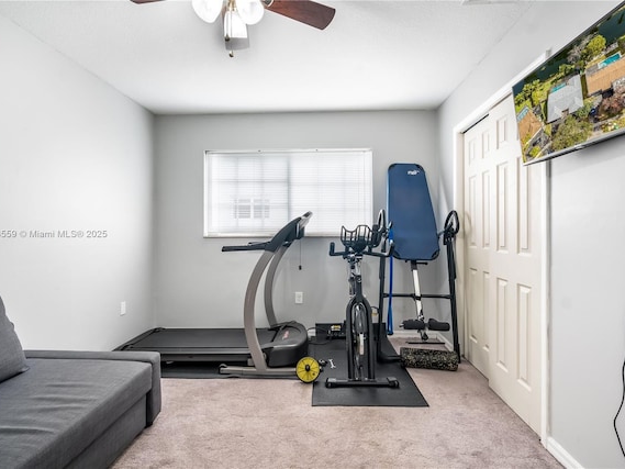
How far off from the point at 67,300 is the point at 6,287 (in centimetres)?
50

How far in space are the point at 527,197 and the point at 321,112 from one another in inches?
91.6

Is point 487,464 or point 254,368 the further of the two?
point 254,368

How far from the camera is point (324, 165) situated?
12.2ft

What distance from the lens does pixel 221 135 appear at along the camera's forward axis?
3744mm

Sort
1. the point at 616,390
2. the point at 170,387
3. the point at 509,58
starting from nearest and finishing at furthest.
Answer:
the point at 616,390 → the point at 509,58 → the point at 170,387

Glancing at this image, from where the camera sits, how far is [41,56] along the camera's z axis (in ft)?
7.44

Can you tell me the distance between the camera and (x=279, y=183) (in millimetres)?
3746

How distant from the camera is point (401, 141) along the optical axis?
11.9ft

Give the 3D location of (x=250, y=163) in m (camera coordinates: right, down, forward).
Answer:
(-0.68, -0.80, 3.77)

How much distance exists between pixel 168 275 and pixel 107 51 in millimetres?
2210

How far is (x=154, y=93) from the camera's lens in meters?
3.16

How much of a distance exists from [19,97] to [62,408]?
1.89m

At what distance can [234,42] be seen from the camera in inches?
75.7

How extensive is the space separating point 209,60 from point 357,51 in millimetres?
1093

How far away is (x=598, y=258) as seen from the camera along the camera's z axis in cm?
141

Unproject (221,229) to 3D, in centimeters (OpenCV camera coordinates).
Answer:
(-101, -6, 377)

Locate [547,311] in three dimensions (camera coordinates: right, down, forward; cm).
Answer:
(123, 40, 175)

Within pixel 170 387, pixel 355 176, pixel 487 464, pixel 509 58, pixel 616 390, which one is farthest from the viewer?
pixel 355 176

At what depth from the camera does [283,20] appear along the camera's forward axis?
2.03 m

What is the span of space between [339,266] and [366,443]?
2.01 m

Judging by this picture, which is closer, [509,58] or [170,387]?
[509,58]
